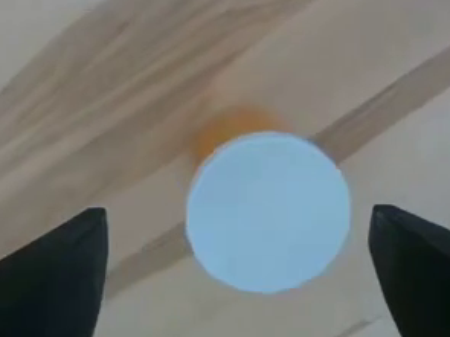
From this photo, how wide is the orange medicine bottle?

Just about 4.3 cm.

